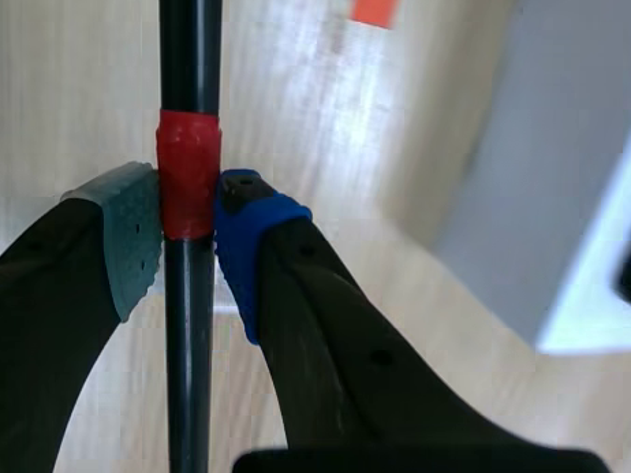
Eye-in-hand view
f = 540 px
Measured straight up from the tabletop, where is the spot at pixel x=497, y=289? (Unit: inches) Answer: It's 1.9 inches up.
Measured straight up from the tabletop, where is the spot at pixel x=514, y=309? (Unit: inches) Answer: It's 2.4 inches up.
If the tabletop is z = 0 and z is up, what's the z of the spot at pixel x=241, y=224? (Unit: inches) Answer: Its height is 5.4 inches.
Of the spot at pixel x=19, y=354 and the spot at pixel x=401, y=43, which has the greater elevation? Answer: It's the spot at pixel x=19, y=354.
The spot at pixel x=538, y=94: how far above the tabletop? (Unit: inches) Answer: Its height is 1.1 inches.
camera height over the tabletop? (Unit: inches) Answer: The camera is at 8.7 inches.
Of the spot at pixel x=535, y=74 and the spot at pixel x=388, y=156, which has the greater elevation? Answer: The spot at pixel x=535, y=74 is higher.
